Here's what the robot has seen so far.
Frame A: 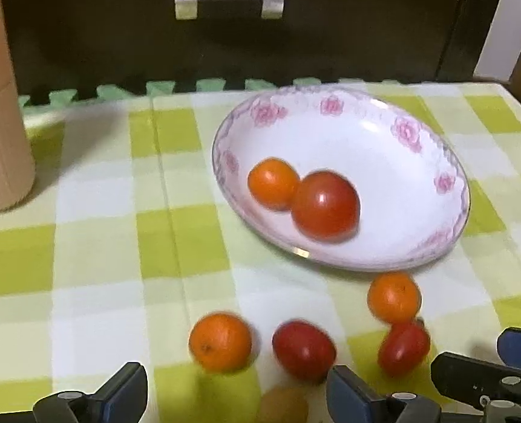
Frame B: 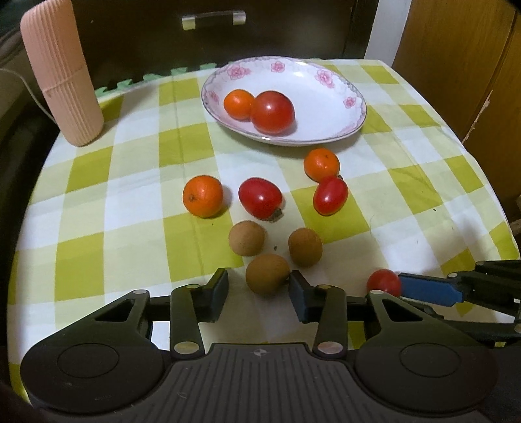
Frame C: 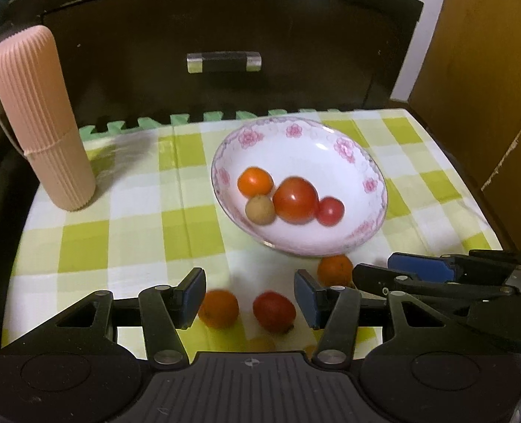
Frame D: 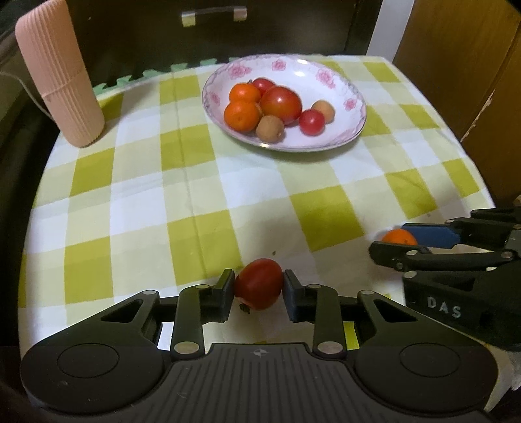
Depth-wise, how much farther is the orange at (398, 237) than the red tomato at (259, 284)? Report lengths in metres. Measured from the camera, the orange at (398, 237) sits behind the red tomato at (259, 284) by 0.028 meters.
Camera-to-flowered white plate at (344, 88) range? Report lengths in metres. From the lens, the flowered white plate at (344, 88) is about 0.262 meters away.
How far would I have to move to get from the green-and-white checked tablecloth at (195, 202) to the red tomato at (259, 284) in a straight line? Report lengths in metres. The distance separating the green-and-white checked tablecloth at (195, 202) and the red tomato at (259, 284) is roughly 0.108 meters.
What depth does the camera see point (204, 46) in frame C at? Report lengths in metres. The distance from the camera to point (204, 46) in frame C is 0.291 meters.
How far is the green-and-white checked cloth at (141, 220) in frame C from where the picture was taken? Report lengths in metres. Seen from the camera, the green-and-white checked cloth at (141, 220) in frame C lies at a depth of 0.259 meters.
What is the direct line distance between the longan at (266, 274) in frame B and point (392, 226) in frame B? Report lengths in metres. The actual distance between the longan at (266, 274) in frame B and point (392, 226) in frame B is close to 0.129 meters.
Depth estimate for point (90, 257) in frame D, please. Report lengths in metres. In camera coordinates, point (90, 257) in frame D has a depth of 0.179 meters.
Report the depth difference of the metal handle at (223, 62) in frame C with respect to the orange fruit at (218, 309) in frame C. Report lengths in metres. How much farther the metal handle at (223, 62) in frame C is than the orange fruit at (218, 309) in frame C from the camera: 0.103 meters.
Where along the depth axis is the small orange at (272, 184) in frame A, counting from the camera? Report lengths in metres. Measured from the camera, the small orange at (272, 184) in frame A is 0.288 meters away.
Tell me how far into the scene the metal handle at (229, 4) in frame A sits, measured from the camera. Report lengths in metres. The photo places the metal handle at (229, 4) in frame A at a depth of 0.351 meters.
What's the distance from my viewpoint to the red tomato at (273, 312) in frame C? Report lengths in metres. The photo places the red tomato at (273, 312) in frame C at a depth of 0.202 meters.
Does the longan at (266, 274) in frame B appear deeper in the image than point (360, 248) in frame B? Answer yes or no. no
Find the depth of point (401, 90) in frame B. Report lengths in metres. Point (401, 90) in frame B sits 0.322 meters from the camera.
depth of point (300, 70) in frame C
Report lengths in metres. Looking through the camera, point (300, 70) in frame C is about 0.344 meters away.
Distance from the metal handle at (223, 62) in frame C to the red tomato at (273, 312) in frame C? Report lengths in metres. A straight line from the red tomato at (273, 312) in frame C to the metal handle at (223, 62) in frame C would be 0.279 meters long.
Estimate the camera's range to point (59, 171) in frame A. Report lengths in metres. Looking through the camera, point (59, 171) in frame A is about 0.322 meters away.
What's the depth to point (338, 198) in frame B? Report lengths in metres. From where the picture was taken, point (338, 198) in frame B is about 0.191 meters away.
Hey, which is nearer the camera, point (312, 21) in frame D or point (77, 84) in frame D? For point (312, 21) in frame D versus point (77, 84) in frame D, closer to the camera is point (77, 84) in frame D.
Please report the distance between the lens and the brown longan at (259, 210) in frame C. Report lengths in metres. The estimated depth of the brown longan at (259, 210) in frame C from the camera is 0.244 meters.
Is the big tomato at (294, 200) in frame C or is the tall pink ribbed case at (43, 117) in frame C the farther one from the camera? As for the big tomato at (294, 200) in frame C and the tall pink ribbed case at (43, 117) in frame C, the farther away is the big tomato.
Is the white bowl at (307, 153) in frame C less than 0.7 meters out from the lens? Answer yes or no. yes
